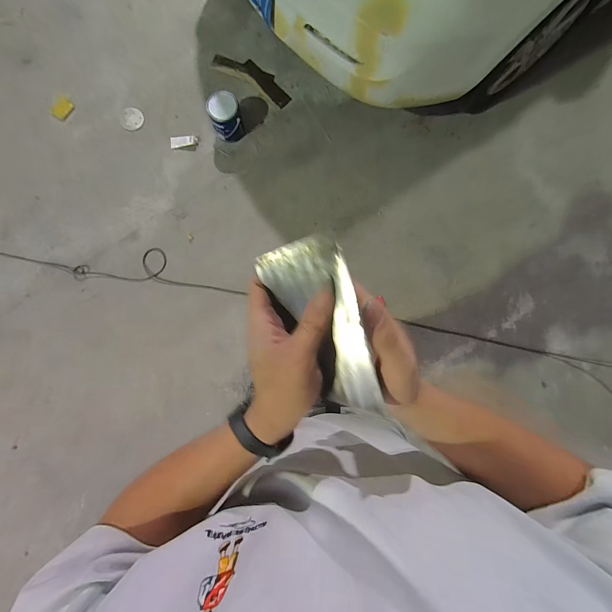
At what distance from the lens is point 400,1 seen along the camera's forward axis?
0.796 meters

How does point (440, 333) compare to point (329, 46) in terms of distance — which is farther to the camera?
point (440, 333)

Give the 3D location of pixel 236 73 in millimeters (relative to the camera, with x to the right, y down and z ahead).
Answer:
(-367, -1223, 1501)

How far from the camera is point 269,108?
1.481 m

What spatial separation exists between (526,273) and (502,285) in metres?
0.144

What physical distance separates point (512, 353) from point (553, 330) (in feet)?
0.831

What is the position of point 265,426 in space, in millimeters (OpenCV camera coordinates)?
(-33, 99, 233)

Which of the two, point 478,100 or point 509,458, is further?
point 478,100

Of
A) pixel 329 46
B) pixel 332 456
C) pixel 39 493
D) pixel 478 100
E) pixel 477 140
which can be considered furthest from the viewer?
pixel 477 140

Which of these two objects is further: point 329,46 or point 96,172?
point 96,172

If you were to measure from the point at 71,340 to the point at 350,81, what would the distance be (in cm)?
160.4

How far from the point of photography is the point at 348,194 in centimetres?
141.8

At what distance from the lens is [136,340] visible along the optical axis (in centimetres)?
136.1

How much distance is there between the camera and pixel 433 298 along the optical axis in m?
1.409

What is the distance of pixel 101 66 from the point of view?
1.445 meters

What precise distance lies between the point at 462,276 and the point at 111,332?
1.714 meters

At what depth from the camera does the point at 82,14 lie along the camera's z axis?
148.6 cm

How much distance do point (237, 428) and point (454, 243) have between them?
1.452m

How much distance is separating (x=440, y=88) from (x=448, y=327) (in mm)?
976

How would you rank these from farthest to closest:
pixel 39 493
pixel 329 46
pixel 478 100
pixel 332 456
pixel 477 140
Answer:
1. pixel 477 140
2. pixel 478 100
3. pixel 39 493
4. pixel 329 46
5. pixel 332 456

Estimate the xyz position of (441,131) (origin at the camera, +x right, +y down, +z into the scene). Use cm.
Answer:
(70.6, -91.4, 149.3)

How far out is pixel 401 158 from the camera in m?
1.454

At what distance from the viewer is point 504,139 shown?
4.817 ft
